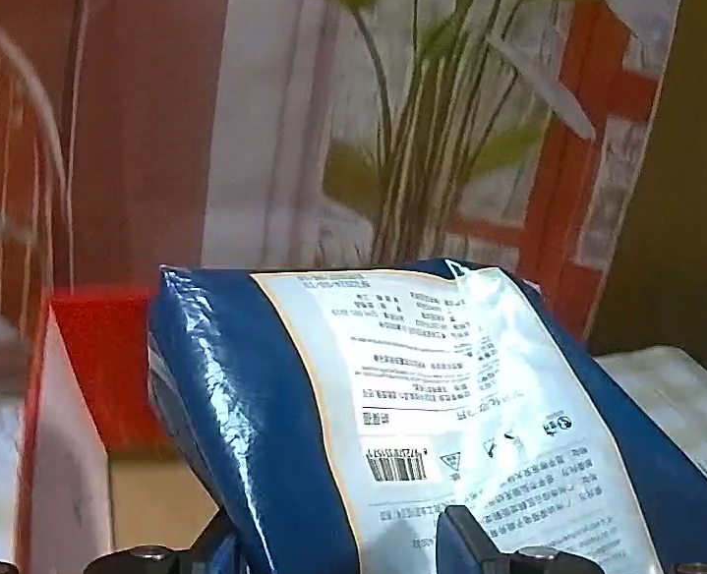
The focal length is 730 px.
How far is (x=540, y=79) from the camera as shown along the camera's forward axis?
0.582 m

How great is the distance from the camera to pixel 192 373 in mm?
140

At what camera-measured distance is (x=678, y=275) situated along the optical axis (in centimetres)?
71.6

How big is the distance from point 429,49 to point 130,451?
1.202ft

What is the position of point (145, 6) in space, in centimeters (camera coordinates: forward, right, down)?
(48.8, -14.8, -20.3)

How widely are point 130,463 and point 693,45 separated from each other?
1.911 ft

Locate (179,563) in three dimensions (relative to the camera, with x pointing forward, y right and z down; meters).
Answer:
(0.099, -0.025, 0.040)

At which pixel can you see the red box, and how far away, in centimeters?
(81,371), 40.2 centimeters

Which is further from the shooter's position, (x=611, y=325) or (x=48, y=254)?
(x=611, y=325)

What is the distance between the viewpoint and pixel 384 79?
55.5 cm

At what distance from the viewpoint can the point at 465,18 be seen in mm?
545

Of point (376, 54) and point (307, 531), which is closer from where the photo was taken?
point (307, 531)

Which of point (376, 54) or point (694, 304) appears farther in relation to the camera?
point (694, 304)

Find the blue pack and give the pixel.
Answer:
[405, 430]

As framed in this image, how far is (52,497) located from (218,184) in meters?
0.328

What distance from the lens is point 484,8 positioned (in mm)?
544

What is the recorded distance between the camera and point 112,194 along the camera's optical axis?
0.545 m

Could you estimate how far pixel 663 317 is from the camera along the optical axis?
0.737 metres

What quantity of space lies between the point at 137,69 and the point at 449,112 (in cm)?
24.5
